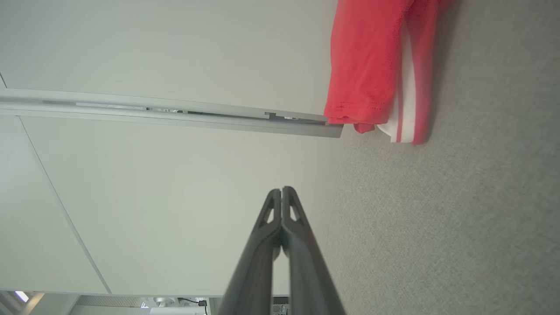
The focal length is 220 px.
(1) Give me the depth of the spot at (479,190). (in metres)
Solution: Roughly 0.134 m from the viewpoint.
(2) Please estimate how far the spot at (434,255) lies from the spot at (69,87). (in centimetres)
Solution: About 89.2 cm apart.
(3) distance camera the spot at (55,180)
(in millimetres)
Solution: Somewhere near 710 mm.
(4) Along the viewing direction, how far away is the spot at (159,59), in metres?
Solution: I'd say 0.571 m.
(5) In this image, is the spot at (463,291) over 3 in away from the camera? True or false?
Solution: True
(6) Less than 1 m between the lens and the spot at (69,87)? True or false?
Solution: True
